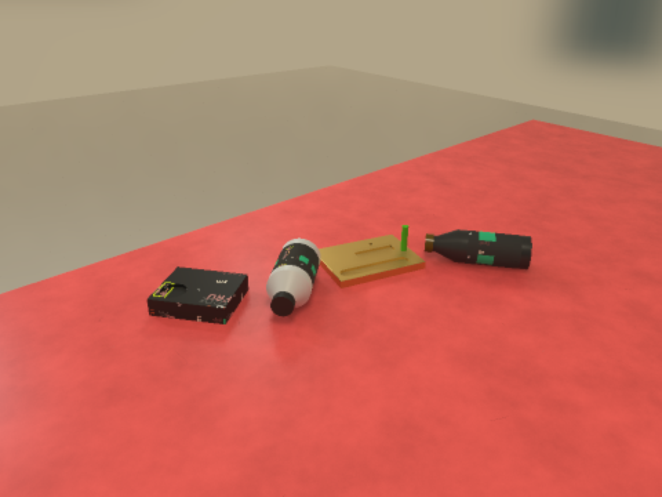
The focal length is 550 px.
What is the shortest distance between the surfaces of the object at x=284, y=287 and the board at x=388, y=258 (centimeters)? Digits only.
1.5
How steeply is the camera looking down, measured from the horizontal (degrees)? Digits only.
28
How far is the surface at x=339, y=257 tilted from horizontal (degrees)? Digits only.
0
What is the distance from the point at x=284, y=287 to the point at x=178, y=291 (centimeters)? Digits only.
15.0
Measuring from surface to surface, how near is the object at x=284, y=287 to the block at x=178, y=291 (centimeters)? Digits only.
3.6
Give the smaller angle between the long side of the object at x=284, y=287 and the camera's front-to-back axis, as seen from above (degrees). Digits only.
7
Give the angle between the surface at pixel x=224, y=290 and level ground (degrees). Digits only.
1
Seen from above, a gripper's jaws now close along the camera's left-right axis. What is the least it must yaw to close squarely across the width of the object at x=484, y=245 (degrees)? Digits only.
78
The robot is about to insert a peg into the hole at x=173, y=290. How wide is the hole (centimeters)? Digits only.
3.6
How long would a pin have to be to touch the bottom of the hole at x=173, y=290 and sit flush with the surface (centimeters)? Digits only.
0.5
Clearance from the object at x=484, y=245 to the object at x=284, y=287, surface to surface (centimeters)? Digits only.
16.9
